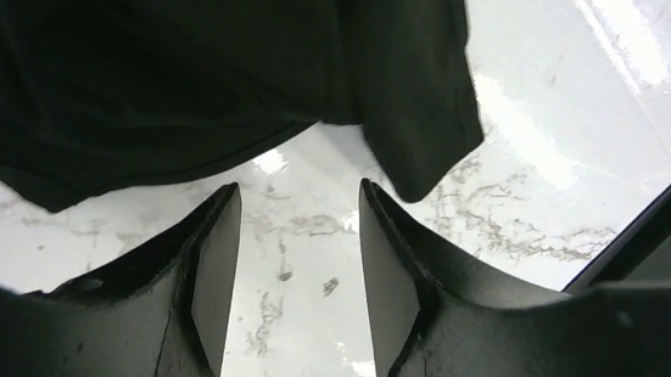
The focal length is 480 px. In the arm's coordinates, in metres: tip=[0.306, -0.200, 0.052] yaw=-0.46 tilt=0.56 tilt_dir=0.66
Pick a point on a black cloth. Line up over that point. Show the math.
Black cloth: at (162, 7)
Going straight down, the gripper lands at: (273, 147)
Error right in the picture ≈ -0.034 m
Error up in the picture ≈ 0.061 m
Picture right, in the arm's axes = (cos(yaw), sin(yaw)) = (cos(-0.46), sin(-0.46)) = (0.896, -0.444)
Picture up, in the arm's axes = (-sin(yaw), cos(yaw)) = (0.444, 0.896)
Move = error right × picture right + error up × picture up = -0.034 × (0.896, -0.444) + 0.061 × (0.444, 0.896) = (-0.003, 0.070) m
Target = tip + move = (0.306, -0.200) + (-0.003, 0.070) = (0.303, -0.130) m
Distance to move = √((-0.003)² + 0.070²) = 0.070 m
Lined up before the move (within 0.02 m)? 0.070 ≥ 0.02, so no
